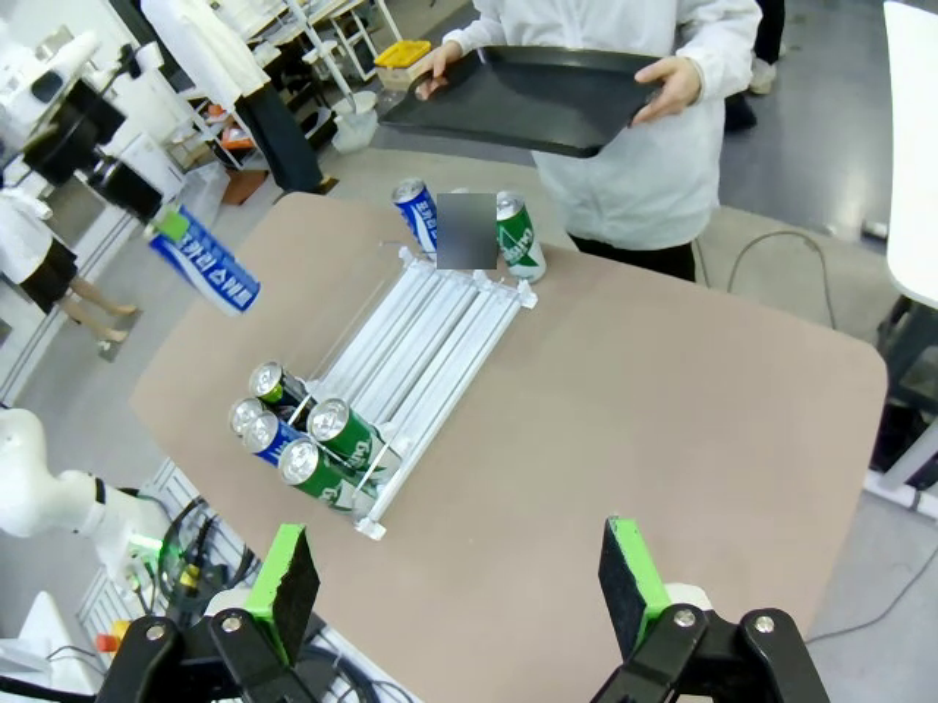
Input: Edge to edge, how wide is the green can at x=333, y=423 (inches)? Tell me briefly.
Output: Something like 2 inches.
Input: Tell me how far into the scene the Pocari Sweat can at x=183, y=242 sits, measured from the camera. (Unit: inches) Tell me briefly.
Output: Approximately 17 inches.
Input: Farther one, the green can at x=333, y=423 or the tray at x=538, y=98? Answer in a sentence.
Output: The tray, it's more distant.
